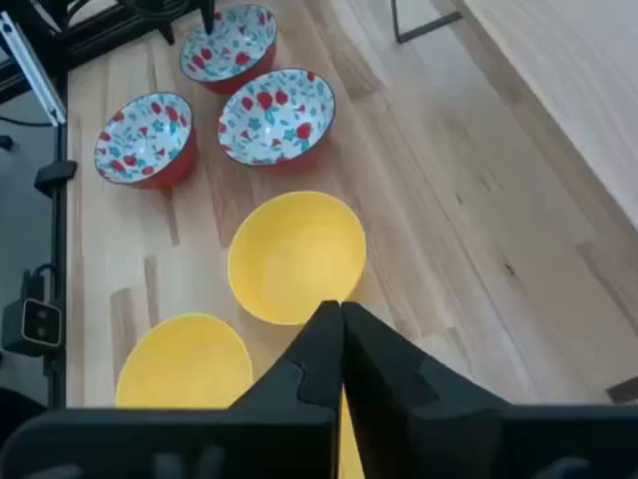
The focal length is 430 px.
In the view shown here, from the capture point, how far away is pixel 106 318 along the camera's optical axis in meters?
0.428

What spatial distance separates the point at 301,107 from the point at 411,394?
0.428 metres

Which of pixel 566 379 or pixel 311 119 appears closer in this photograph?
pixel 566 379

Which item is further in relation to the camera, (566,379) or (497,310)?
(497,310)

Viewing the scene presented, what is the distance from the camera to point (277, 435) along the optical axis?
0.035 meters

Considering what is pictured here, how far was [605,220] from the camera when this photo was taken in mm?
354

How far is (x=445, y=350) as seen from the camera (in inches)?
13.39

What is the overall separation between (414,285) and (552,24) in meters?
0.205

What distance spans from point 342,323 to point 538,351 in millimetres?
289

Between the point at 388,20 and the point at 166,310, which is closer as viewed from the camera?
the point at 166,310

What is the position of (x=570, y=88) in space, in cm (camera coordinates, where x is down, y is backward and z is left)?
(-8.3, -24.5, -13.9)

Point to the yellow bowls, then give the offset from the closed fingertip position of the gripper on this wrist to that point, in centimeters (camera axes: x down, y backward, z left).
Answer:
[297,260], offset (0.0, -29.1, 2.5)

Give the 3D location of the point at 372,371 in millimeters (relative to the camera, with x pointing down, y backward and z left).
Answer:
(22, -74, -9)

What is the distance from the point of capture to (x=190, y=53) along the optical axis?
50.5cm

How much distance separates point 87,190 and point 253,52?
26.4 cm

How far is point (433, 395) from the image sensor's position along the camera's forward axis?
0.062 meters

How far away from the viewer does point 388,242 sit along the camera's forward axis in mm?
390

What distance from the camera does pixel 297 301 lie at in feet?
1.256
